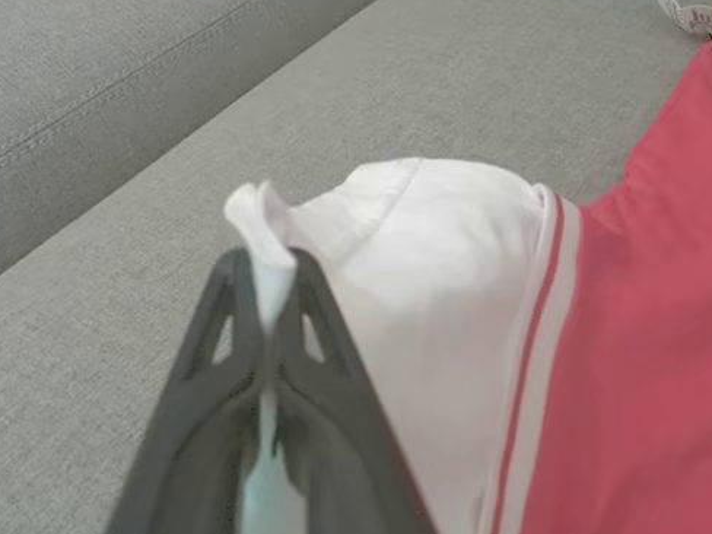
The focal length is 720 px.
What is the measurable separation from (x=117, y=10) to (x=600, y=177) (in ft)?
1.048

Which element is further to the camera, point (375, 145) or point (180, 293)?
point (375, 145)

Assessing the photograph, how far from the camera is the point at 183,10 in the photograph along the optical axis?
454 mm

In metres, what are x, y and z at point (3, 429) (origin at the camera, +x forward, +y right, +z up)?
(0.218, -0.112, -0.052)

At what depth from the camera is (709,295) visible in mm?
237

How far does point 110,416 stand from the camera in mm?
220

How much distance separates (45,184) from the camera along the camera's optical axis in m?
0.389

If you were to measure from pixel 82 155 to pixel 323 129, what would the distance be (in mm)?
165

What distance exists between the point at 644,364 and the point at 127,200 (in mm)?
213

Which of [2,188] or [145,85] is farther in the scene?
[145,85]

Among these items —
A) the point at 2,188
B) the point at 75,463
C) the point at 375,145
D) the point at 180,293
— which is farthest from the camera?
the point at 2,188

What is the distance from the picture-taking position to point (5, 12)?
42.0 cm

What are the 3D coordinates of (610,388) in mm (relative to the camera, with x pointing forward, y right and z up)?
(216, 71, -34)

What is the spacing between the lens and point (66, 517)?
0.198 meters

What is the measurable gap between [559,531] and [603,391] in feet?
0.151

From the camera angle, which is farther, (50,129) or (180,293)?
(50,129)

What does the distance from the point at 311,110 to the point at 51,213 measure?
17.0 cm

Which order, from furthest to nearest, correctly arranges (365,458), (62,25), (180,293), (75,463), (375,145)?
(62,25), (375,145), (180,293), (75,463), (365,458)

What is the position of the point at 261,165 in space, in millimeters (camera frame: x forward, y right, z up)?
(309, -41, 45)

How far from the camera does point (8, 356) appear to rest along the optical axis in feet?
0.786

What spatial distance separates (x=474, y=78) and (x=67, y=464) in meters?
0.247

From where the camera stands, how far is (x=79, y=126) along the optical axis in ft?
1.315

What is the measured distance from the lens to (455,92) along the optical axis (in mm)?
335
